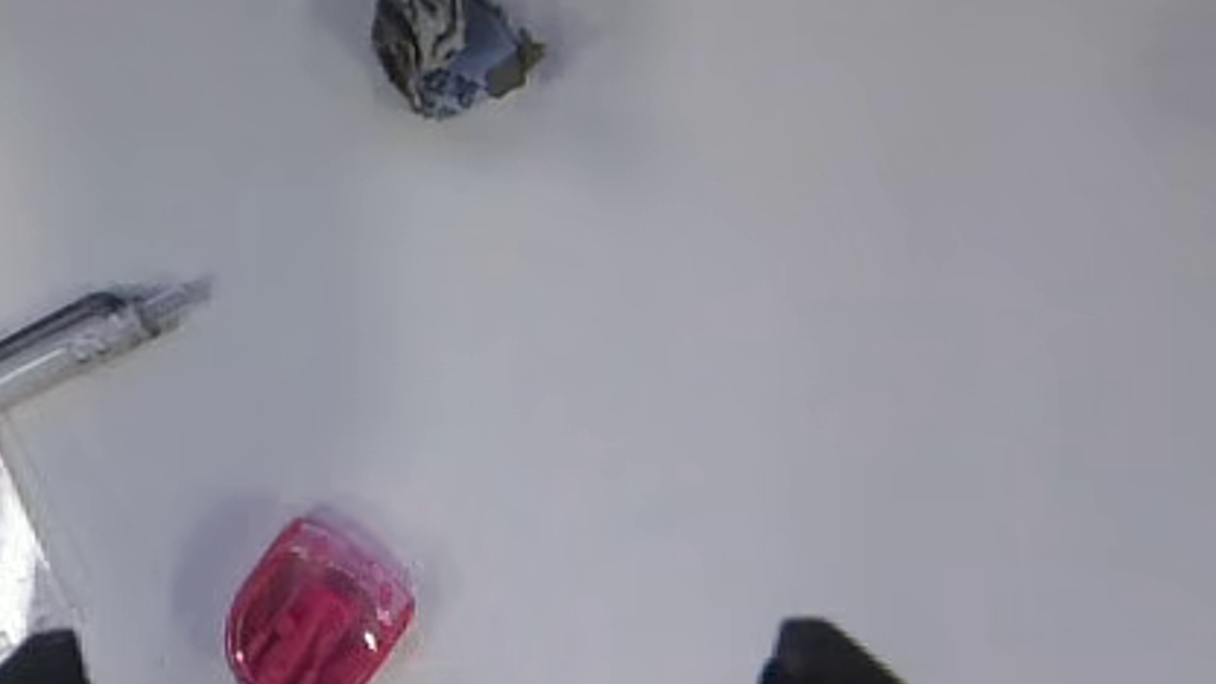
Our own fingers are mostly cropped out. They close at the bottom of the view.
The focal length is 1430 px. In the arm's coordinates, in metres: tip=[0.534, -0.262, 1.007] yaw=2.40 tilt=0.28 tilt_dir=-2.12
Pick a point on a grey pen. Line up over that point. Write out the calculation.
Grey pen: pixel (95, 331)
Spot straight below the gripper: (448, 332)
Error right in the image ≈ -0.081 m
Error up in the image ≈ 0.001 m
Image right, in the arm's axes = (cos(yaw), sin(yaw)) = (cos(2.40), sin(2.40)) = (-0.737, 0.675)
Image up, in the arm's axes = (-sin(yaw), cos(yaw)) = (-0.675, -0.737)
Move = error right * image right + error up * image up = -0.081 * (-0.737, 0.675) + 0.001 * (-0.675, -0.737) = (0.059, -0.055) m
New position = tip + move = (0.534, -0.262) + (0.059, -0.055) = (0.593, -0.317) m
Distance to move = sqrt(0.059^2 + (-0.055)^2) = 0.081 m
Lined up to begin with (within 0.02 m)? 0.081 >= 0.02, so no
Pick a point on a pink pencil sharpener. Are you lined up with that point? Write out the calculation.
Pink pencil sharpener: pixel (323, 609)
Spot straight below the gripper: (448, 332)
Error right in the image ≈ -0.028 m
Error up in the image ≈ -0.061 m
Image right, in the arm's axes = (cos(yaw), sin(yaw)) = (cos(2.40), sin(2.40)) = (-0.737, 0.675)
Image up, in the arm's axes = (-sin(yaw), cos(yaw)) = (-0.675, -0.737)
Move = error right * image right + error up * image up = -0.028 * (-0.737, 0.675) + (-0.061) * (-0.675, -0.737) = (0.062, 0.026) m
New position = tip + move = (0.534, -0.262) + (0.062, 0.026) = (0.596, -0.236) m
Distance to move = sqrt(0.062^2 + 0.026^2) = 0.067 m
Lined up (within 0.02 m)? 0.067 >= 0.02, so no
